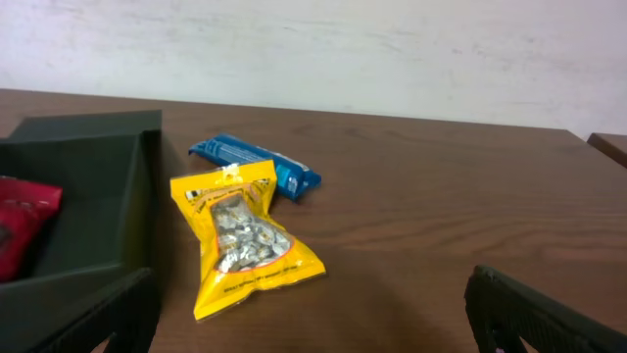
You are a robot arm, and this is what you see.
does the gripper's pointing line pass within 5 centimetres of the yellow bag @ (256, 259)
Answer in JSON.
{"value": false}
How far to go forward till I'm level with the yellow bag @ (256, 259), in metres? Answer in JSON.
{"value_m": 0.143}
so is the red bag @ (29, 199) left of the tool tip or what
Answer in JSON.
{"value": true}
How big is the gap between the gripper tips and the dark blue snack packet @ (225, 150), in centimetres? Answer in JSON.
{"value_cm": 33.5}
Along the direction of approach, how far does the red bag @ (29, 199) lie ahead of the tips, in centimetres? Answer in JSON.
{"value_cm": 19.9}
